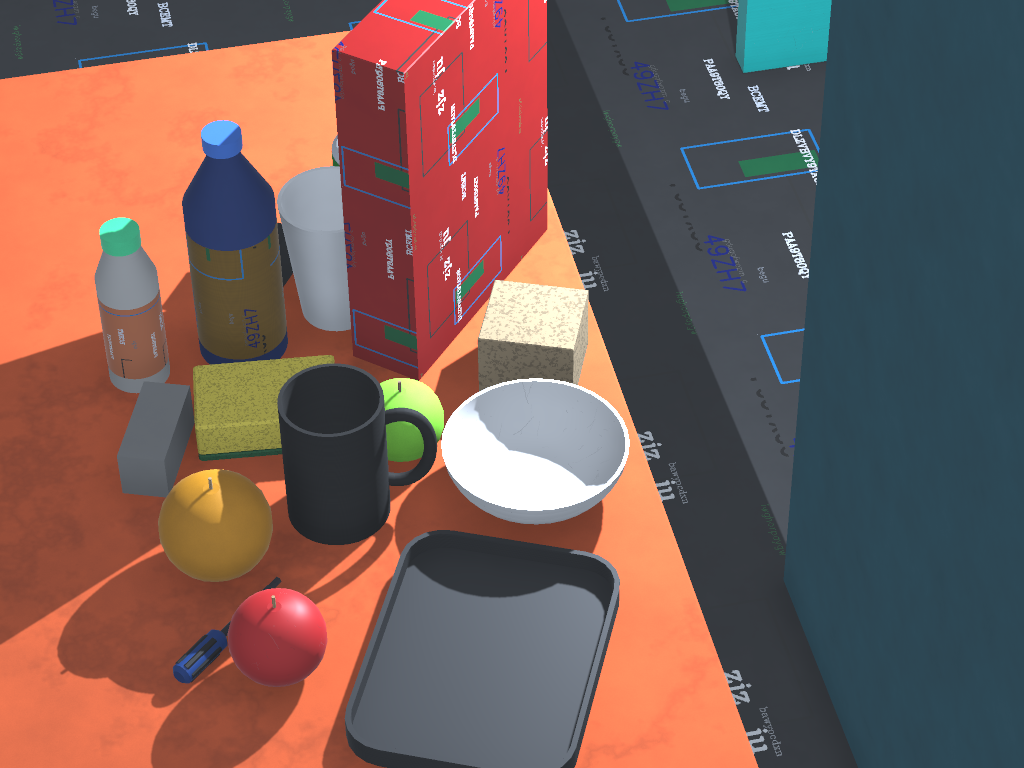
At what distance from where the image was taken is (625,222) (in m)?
3.595

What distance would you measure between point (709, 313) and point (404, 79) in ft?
5.181

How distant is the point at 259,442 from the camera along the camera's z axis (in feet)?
6.740

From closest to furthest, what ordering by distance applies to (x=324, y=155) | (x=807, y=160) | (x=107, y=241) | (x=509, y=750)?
(x=509, y=750) < (x=107, y=241) < (x=324, y=155) < (x=807, y=160)

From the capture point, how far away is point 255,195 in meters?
2.036

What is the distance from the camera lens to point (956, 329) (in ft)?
7.739

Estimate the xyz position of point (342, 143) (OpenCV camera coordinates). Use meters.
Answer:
(-0.124, -0.176, 1.996)

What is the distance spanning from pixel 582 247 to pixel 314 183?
1437 mm

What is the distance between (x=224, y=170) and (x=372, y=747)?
1.506 feet

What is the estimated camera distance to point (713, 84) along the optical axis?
3.812m

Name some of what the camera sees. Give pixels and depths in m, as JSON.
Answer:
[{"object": "bottle", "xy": [234, 254], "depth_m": 2.049}, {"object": "block", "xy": [156, 439], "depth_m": 2.024}]

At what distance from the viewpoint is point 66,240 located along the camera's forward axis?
88.70 inches

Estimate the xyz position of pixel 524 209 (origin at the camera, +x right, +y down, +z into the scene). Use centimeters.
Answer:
(1.0, -14.1, 219.7)

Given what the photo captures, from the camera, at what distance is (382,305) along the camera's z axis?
2.088 meters

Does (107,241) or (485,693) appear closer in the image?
(485,693)

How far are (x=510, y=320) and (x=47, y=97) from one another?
1.805ft

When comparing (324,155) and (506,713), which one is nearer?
(506,713)

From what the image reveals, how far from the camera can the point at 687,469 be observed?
10.695 feet
